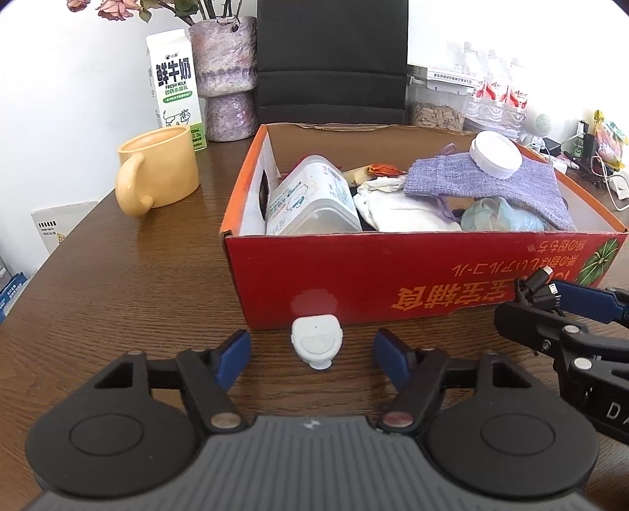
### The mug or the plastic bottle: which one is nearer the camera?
The plastic bottle

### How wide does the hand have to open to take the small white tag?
Around 1 in

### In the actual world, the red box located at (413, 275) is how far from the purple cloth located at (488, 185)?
Around 4 in

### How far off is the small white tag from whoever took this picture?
Around 6 in

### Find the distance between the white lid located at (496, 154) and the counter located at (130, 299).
Around 12 in

